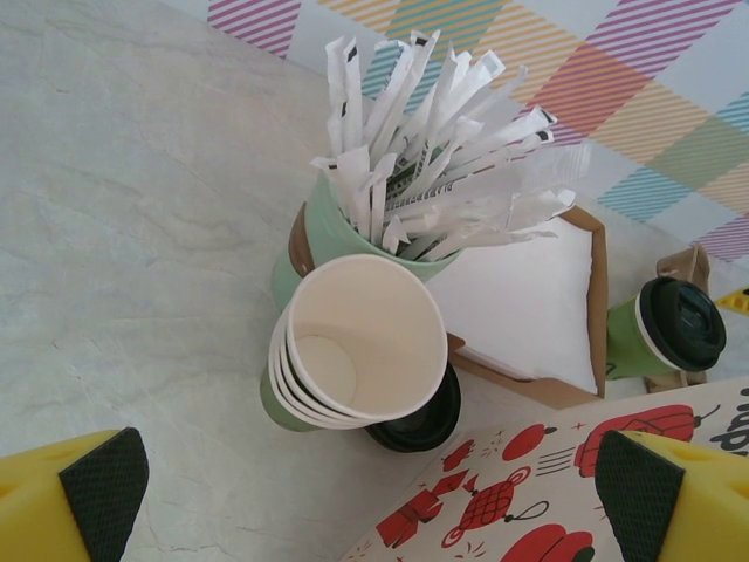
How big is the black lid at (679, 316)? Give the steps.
Actual size ~ 8.5 cm
Edges: (655, 280), (712, 365)
Size in the image = sqrt((712 - 655)**2 + (365 - 280)**2) = 102 px
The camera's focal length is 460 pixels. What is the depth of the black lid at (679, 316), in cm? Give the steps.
Distance = focal length * actual size / size in the image = 460 * 8.5 / 102 = 38.3 cm
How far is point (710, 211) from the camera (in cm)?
60.7
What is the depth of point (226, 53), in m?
0.48
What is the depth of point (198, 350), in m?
0.35
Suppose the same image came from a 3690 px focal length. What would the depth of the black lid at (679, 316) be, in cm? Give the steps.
Distance = focal length * actual size / size in the image = 3690 * 8.5 / 102 = 307.5 cm
